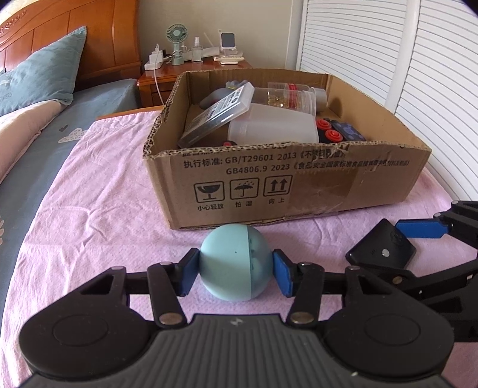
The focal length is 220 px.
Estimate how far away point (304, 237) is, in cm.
17.9
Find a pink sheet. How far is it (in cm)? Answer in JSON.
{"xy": [99, 206], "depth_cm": 19.6}
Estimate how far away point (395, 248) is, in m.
0.16
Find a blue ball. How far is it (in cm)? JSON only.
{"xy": [236, 266], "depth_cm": 13.3}
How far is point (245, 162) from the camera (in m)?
0.14
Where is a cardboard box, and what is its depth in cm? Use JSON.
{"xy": [299, 182], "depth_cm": 15.6}
